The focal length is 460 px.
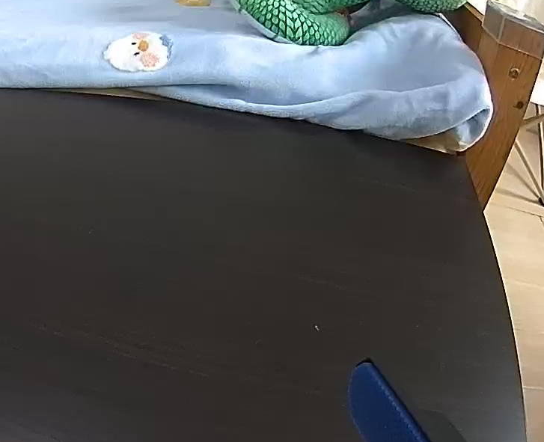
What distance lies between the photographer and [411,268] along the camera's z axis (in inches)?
13.49

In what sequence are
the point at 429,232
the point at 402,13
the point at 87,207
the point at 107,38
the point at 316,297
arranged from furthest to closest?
1. the point at 402,13
2. the point at 107,38
3. the point at 429,232
4. the point at 87,207
5. the point at 316,297

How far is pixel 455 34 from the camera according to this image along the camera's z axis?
0.512 metres

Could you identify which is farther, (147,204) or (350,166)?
(350,166)

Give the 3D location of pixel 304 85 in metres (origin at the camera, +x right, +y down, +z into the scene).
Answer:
(0.040, -0.143, 0.480)

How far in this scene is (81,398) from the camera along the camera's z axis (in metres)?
0.227

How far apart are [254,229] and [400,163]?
18.7 cm

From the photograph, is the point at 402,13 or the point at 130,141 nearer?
the point at 130,141

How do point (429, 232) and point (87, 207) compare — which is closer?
point (87, 207)

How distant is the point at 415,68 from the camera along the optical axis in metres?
0.488

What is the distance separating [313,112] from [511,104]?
22.9 cm

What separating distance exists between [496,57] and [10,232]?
50.2cm

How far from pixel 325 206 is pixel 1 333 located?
0.266m

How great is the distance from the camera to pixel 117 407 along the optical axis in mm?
228

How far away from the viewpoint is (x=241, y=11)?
515 mm

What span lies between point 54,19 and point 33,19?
3.5 centimetres

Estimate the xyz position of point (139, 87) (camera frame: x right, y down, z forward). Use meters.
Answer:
(-0.144, -0.152, 0.489)

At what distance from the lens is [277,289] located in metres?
0.311

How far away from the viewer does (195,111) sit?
48.0cm

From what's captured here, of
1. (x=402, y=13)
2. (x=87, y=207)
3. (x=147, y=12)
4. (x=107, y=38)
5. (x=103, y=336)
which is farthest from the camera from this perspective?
(x=147, y=12)

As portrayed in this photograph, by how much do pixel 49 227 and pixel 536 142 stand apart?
1.494m

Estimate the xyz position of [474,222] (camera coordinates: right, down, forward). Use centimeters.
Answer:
(18.9, 0.0, 39.7)

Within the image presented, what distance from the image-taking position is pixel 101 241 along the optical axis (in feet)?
1.053
